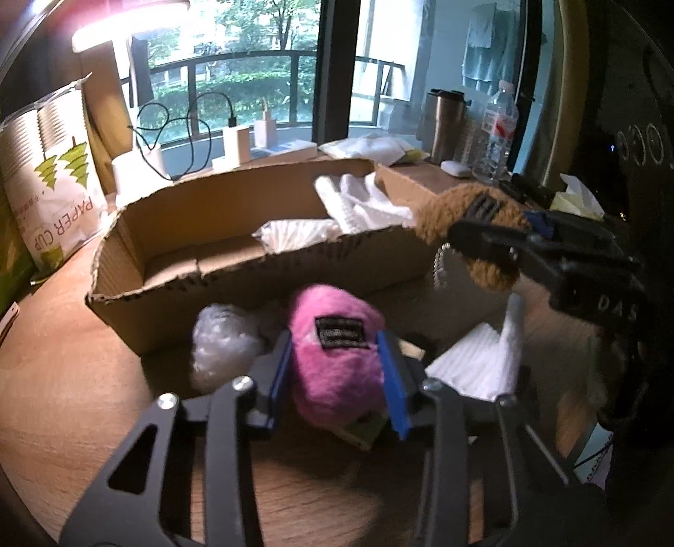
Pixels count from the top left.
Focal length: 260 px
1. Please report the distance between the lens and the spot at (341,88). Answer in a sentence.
The spot at (341,88) lies at roughly 48.2 cm from the camera.
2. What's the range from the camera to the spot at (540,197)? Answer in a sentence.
Along the camera's viewing axis, the spot at (540,197) is 40.1 cm out.
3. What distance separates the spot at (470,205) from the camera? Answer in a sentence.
The camera sees the spot at (470,205) at a depth of 12.8 cm.
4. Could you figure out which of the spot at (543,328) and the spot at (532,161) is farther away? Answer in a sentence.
As for the spot at (543,328) and the spot at (532,161), the farther away is the spot at (532,161).
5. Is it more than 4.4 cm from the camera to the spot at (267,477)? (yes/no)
yes
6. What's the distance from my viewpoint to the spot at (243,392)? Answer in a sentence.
The spot at (243,392) lies at roughly 7.0 cm from the camera.
